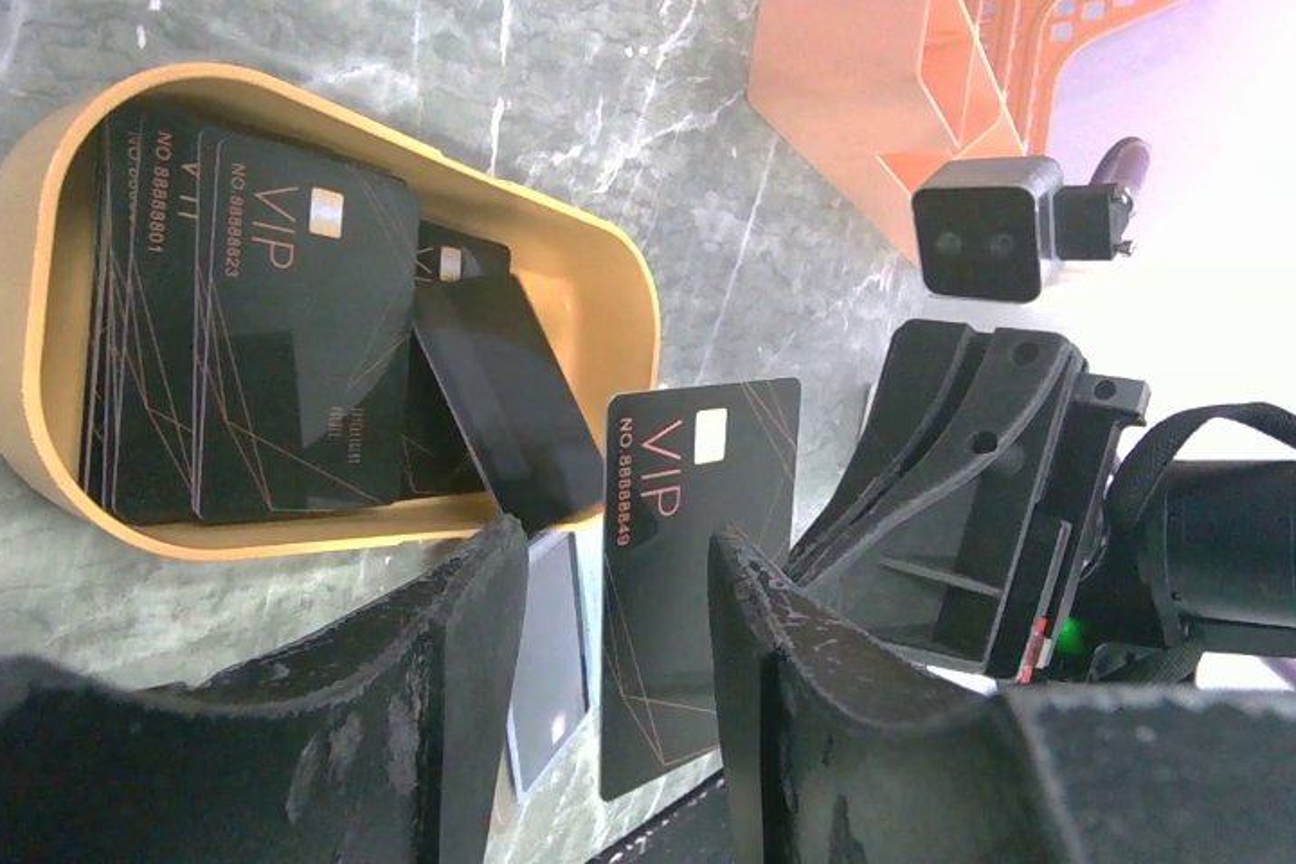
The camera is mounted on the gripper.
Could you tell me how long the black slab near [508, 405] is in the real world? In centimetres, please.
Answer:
about 8.5 cm
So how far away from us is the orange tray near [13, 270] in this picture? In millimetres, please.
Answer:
about 138 mm
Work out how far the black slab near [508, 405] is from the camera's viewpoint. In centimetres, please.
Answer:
about 25.1 cm
